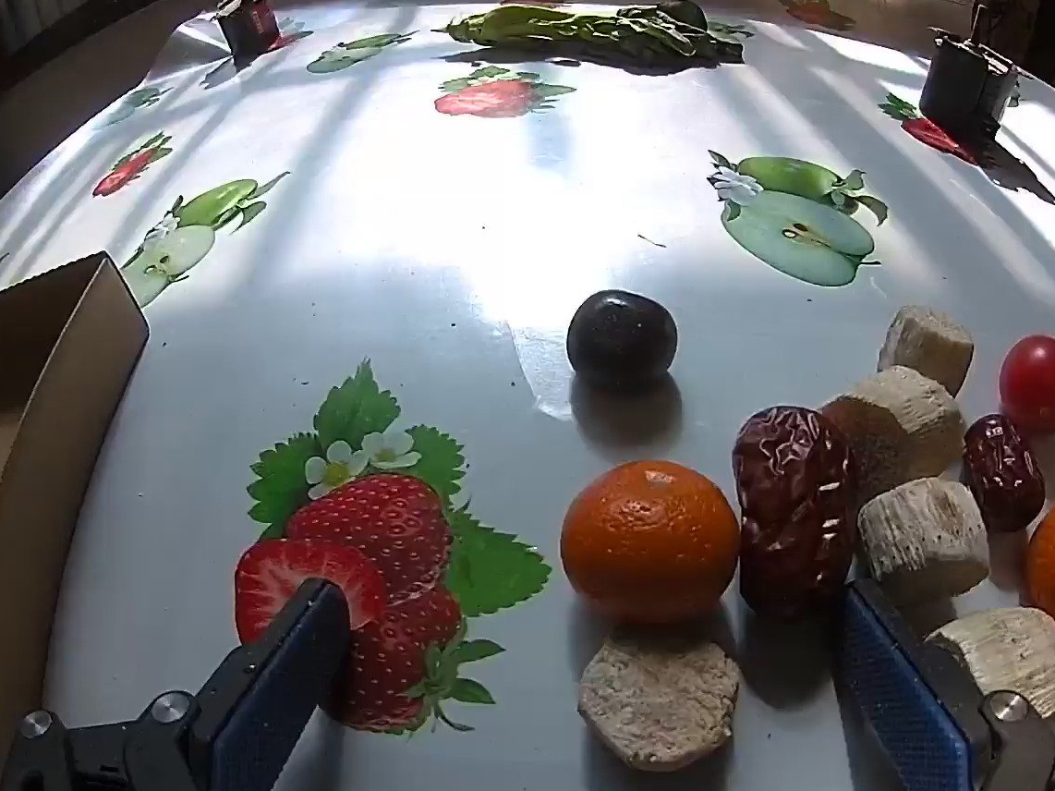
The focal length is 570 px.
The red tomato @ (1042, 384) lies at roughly 12.2 centimeters from the camera.
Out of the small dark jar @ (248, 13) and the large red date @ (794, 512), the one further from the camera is the small dark jar.
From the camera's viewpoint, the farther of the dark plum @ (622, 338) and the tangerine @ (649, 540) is the dark plum.
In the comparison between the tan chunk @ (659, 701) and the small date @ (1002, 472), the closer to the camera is the tan chunk.
